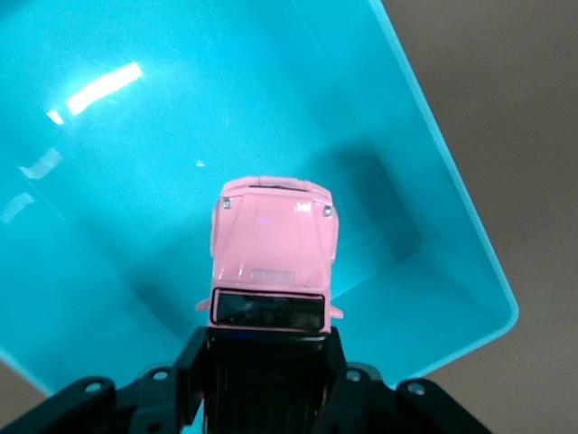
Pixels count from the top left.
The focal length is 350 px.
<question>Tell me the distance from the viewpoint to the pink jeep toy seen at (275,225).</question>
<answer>14.2 cm</answer>
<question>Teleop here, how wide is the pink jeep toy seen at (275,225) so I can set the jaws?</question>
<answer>5.1 cm</answer>
